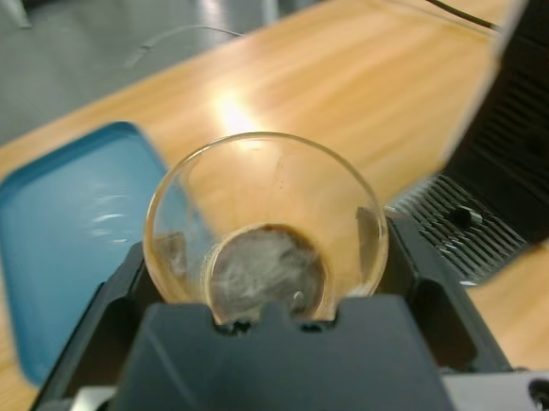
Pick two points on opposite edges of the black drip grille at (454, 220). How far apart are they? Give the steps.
Actual size ≈ 7.9 cm
Edges: (419, 183), (500, 269)
Size in pixels = √((500 - 419)² + (269 - 183)²) = 118 px
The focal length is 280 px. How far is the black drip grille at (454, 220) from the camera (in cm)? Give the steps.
Distance = focal length · actual size / size in pixels = 280 · 7.9 / 118 = 18.7 cm
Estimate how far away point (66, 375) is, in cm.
6.2
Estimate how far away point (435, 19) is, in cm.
35.8
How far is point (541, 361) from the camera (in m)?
0.18
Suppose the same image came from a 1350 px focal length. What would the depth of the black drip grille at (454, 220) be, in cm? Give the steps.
Distance = focal length · actual size / size in pixels = 1350 · 7.9 / 118 = 90.4 cm
